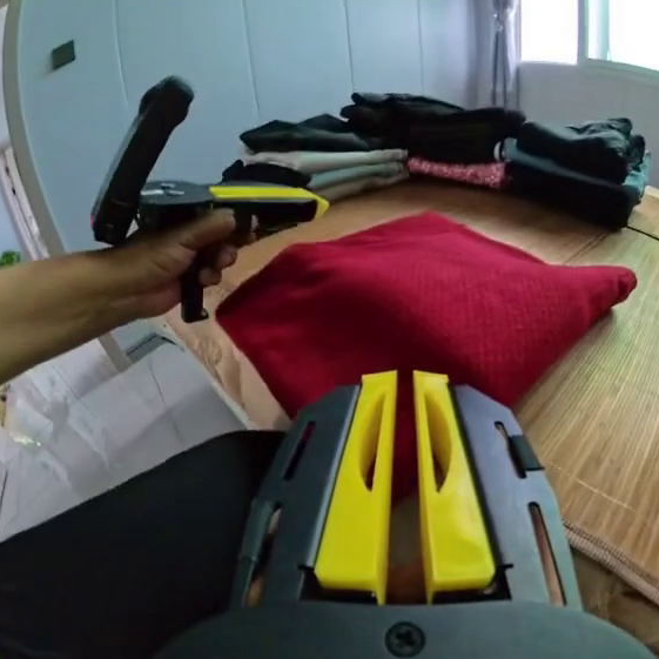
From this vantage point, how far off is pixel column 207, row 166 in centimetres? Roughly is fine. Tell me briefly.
Close to 146 cm.
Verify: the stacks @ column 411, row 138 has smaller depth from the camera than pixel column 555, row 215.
No
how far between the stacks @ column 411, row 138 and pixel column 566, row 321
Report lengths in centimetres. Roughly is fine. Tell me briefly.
My estimate is 81 cm.
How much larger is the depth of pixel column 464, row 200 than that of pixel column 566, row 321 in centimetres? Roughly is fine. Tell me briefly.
Something like 49 cm.
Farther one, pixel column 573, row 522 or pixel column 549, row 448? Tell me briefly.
That would be pixel column 549, row 448.
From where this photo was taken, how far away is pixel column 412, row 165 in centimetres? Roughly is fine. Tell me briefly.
Depth: 89 cm.
